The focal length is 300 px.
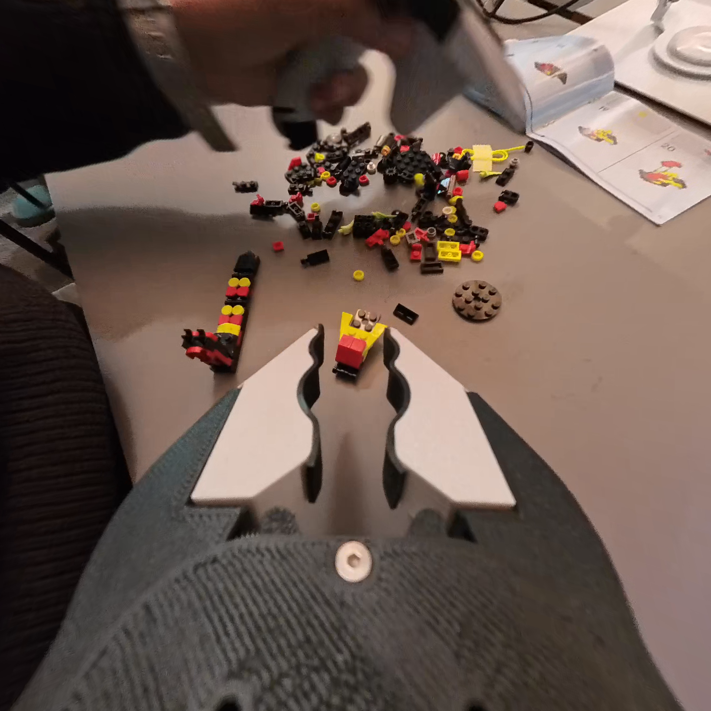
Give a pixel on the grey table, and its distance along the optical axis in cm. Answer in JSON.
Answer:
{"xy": [577, 365], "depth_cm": 18.5}

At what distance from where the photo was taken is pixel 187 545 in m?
0.055

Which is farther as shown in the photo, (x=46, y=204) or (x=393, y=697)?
(x=46, y=204)

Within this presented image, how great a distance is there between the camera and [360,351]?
180mm

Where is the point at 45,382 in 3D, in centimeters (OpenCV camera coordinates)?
(-17.7, 1.5, 17.1)

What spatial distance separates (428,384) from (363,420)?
9.5 cm

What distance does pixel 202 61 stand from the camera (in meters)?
0.168

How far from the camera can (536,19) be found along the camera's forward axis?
1.093ft

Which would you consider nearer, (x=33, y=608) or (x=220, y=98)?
(x=33, y=608)

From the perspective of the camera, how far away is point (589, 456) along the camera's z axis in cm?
16.4

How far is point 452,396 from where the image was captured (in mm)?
91

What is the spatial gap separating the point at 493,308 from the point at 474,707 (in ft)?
0.651

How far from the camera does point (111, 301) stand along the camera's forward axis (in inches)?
9.39

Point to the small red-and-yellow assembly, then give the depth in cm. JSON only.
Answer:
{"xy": [356, 340], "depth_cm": 18.5}

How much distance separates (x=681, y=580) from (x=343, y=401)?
0.185 meters

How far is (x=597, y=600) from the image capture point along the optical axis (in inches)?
1.93

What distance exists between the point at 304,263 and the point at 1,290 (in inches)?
7.25

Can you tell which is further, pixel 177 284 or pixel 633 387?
pixel 177 284

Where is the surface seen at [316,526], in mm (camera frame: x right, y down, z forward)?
(-22, 94, 164)
